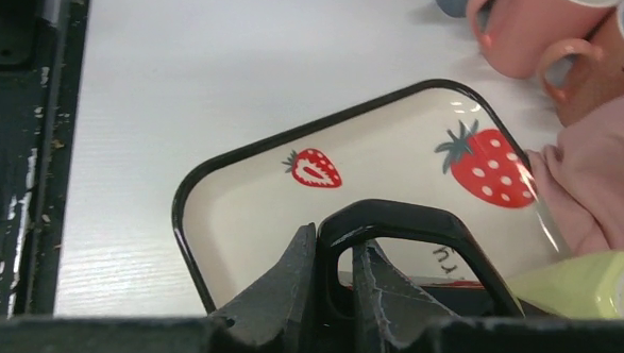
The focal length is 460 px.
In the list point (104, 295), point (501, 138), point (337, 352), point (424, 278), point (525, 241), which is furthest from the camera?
point (501, 138)

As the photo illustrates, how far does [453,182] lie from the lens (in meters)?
0.353

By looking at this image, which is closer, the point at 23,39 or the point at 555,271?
the point at 555,271

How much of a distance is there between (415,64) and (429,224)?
0.298 m

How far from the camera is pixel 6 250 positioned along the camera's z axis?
0.965 ft

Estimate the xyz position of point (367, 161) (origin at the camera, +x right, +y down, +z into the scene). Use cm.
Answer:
(4.3, -1.2, 35.2)

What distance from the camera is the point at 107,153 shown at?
0.332 meters

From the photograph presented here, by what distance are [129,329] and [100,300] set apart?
0.287 metres

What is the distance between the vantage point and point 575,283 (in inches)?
8.97

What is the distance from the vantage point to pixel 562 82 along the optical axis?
375 mm

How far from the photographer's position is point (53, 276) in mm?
293

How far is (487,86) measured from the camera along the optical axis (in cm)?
40.5

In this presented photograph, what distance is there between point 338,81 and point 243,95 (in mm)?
79

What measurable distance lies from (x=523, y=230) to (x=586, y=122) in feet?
0.304

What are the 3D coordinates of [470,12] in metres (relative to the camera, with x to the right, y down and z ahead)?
(0.125, -0.129, 0.355)

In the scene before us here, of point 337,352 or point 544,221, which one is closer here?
point 337,352

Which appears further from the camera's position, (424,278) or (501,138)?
(501,138)

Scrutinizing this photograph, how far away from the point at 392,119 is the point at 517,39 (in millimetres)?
123

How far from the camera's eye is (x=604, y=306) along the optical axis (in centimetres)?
20.9

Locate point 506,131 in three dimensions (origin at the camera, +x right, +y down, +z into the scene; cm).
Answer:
(15.9, -3.7, 36.5)

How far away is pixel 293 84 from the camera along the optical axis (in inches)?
14.88

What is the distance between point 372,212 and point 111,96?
28.5 cm

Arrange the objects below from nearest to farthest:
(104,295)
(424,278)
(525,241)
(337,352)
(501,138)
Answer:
(337,352) < (104,295) < (424,278) < (525,241) < (501,138)
